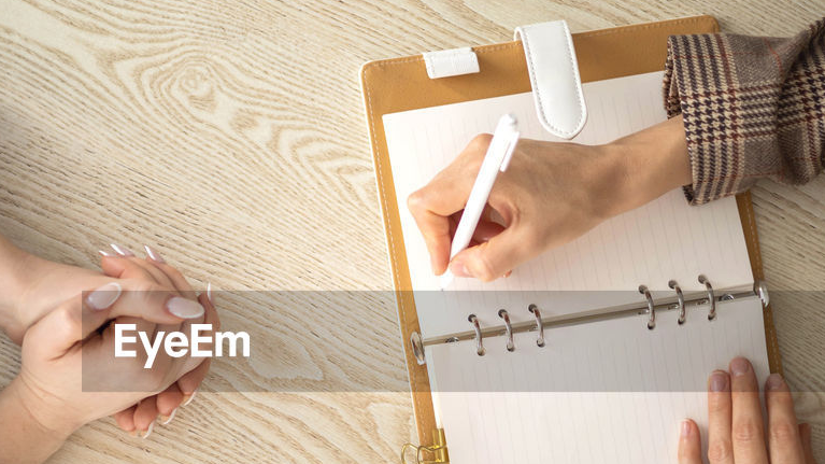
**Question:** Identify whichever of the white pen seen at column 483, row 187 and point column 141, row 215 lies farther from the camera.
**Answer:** Point column 141, row 215

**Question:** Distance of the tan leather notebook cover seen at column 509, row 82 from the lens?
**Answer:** Approx. 0.732 m

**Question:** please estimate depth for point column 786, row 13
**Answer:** Approx. 0.750 m

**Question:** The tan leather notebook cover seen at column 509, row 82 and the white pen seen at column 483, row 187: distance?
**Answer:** Approx. 0.139 m

